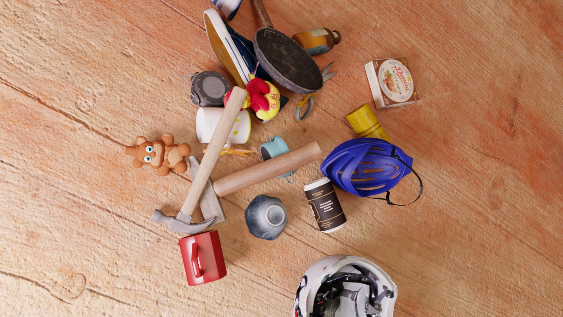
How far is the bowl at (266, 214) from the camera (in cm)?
94.8
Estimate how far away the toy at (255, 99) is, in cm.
89.6
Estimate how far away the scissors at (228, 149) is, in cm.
92.6
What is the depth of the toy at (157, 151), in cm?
85.0
